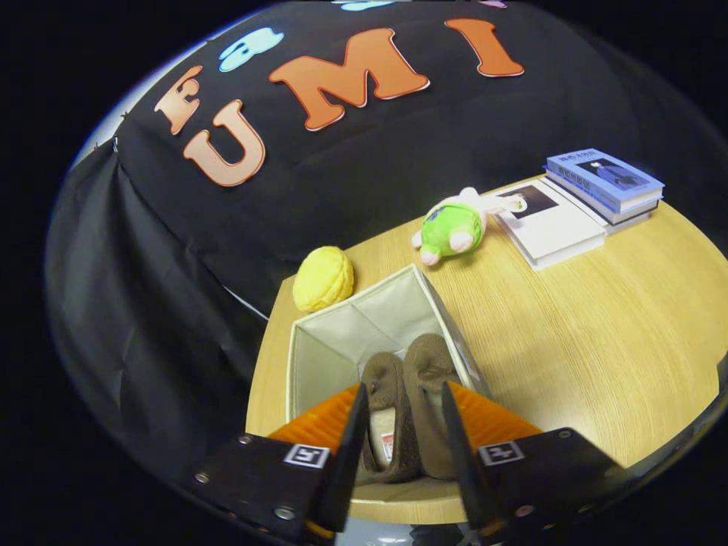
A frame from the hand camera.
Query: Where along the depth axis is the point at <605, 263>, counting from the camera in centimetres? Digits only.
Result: 26.3
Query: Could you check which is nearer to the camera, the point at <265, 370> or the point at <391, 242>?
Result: point at <265, 370>
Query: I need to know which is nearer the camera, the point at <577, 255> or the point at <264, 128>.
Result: point at <577, 255>
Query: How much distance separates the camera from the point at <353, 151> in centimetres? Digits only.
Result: 62.1
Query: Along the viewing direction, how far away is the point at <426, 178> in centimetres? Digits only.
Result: 66.1
